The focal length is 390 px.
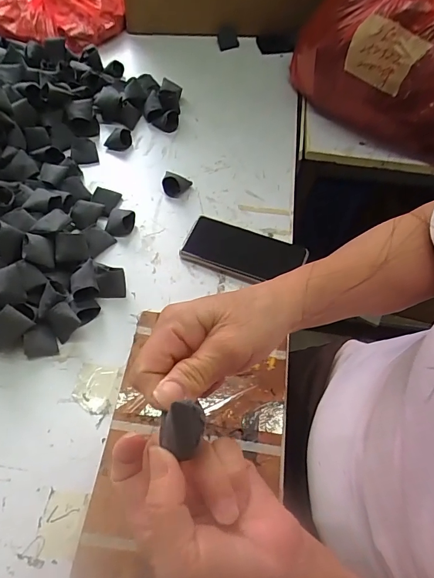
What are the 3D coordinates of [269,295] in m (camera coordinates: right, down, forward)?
(0.033, 0.004, 0.246)

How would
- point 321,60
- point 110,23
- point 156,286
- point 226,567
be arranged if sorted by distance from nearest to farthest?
point 226,567
point 156,286
point 321,60
point 110,23

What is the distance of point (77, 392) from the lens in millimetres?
438

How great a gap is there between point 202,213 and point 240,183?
0.280 feet

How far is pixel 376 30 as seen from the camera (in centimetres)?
53.5

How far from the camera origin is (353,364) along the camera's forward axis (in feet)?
1.51

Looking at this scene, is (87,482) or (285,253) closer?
(87,482)

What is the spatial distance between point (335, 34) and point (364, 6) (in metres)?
0.05

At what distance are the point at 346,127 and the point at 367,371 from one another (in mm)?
433

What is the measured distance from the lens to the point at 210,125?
2.284 ft

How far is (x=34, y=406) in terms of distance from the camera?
429mm

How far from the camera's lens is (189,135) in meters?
0.66

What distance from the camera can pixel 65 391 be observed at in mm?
438

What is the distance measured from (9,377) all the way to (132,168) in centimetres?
35.0

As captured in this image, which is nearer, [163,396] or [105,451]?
[163,396]

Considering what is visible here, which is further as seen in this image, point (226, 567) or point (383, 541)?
point (383, 541)

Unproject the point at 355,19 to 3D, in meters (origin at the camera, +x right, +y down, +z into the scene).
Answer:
(0.198, -0.385, 0.563)

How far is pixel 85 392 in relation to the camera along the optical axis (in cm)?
43.9

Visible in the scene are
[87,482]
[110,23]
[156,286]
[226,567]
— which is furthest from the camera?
[110,23]

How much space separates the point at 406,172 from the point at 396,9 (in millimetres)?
235

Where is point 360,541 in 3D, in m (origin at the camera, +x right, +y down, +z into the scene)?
(0.121, 0.213, 0.332)

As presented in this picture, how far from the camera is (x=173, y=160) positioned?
0.62m

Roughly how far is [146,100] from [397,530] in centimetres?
65.3
